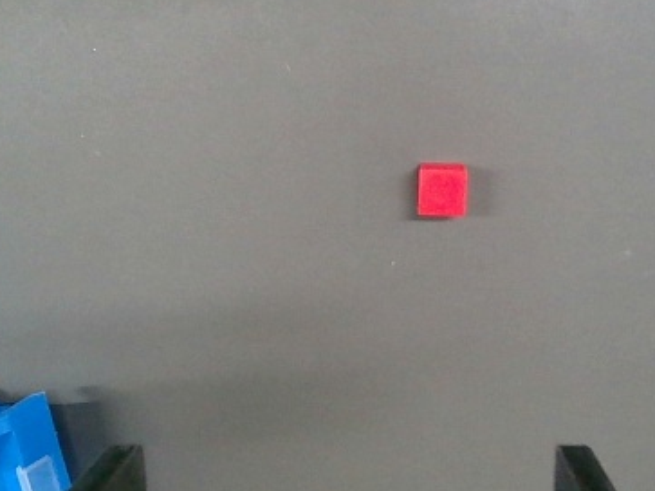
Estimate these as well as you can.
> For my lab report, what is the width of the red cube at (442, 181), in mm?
36 mm wide.
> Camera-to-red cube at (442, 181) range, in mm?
Depth: 540 mm.
